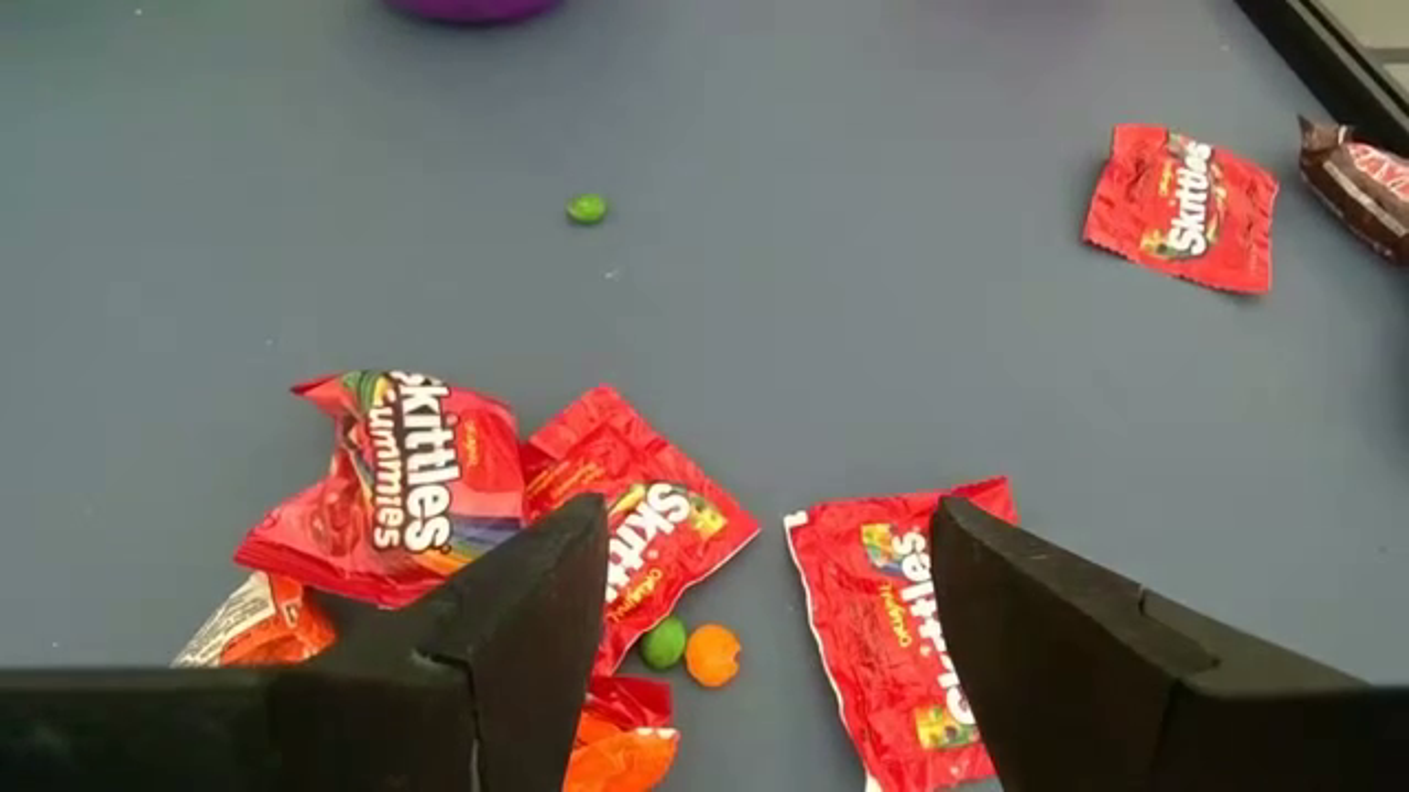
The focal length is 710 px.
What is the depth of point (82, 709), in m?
0.034
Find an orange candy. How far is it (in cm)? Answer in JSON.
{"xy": [712, 650], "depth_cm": 20.1}
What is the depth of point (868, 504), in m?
0.226
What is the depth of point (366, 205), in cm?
28.6
